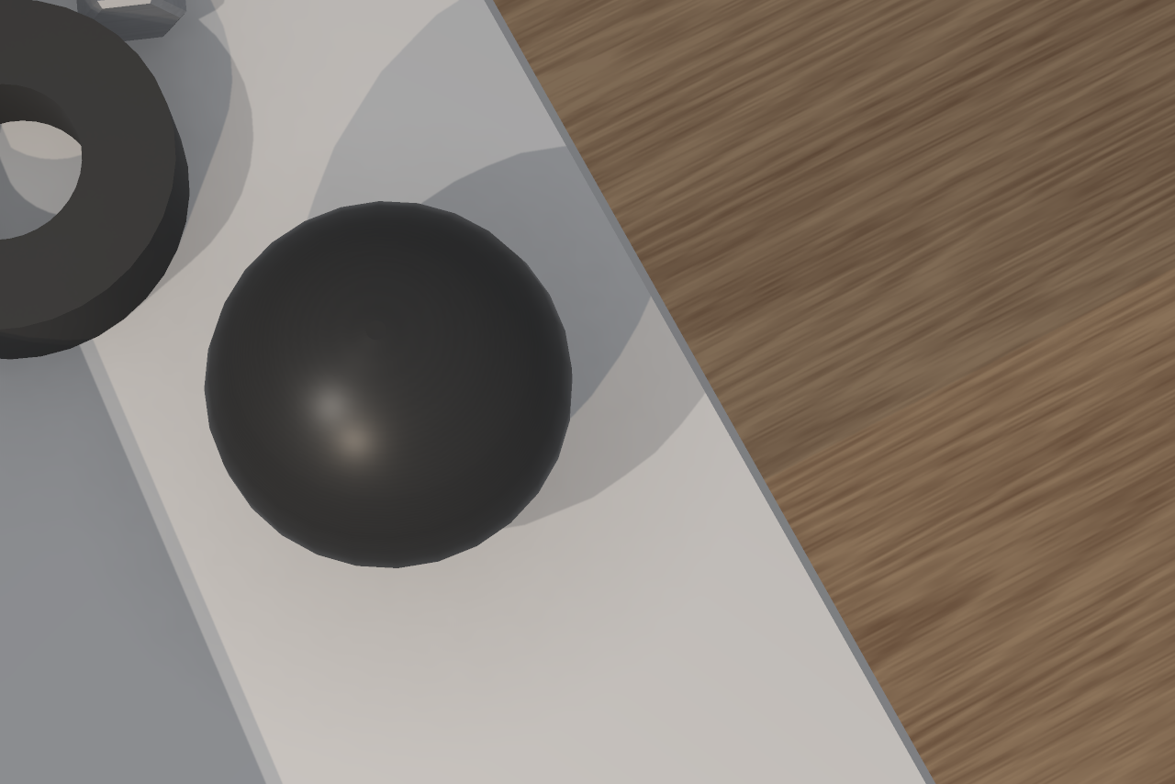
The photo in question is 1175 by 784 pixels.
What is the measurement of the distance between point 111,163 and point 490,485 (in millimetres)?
107

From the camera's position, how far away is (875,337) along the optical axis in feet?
4.891

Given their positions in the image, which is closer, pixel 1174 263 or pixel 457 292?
pixel 457 292

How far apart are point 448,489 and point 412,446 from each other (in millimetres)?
11

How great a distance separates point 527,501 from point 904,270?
3.390 ft

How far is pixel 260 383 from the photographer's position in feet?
1.533

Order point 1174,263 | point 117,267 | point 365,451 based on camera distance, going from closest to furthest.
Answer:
point 365,451 < point 117,267 < point 1174,263

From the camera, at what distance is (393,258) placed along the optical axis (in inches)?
18.45

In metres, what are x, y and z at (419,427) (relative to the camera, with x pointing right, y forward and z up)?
(-0.029, 0.462, -0.006)

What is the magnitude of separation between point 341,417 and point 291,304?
0.022m

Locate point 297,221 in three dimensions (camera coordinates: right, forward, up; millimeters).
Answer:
(-57, 538, 34)

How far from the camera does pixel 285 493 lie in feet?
1.548

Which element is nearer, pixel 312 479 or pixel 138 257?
pixel 312 479

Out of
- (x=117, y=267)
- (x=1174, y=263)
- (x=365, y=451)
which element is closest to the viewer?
(x=365, y=451)

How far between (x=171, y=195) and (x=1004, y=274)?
1.029 meters

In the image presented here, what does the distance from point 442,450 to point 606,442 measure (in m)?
0.067

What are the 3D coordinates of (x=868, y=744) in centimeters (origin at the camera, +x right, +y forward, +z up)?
(5.3, 50.9, -6.6)

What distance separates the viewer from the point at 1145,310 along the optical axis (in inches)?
58.87

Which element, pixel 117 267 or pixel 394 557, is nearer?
pixel 394 557

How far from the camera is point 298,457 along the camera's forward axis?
0.466 m

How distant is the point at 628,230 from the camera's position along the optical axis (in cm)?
150.8

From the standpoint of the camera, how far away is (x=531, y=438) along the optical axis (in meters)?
0.476

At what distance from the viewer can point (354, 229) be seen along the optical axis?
0.475m
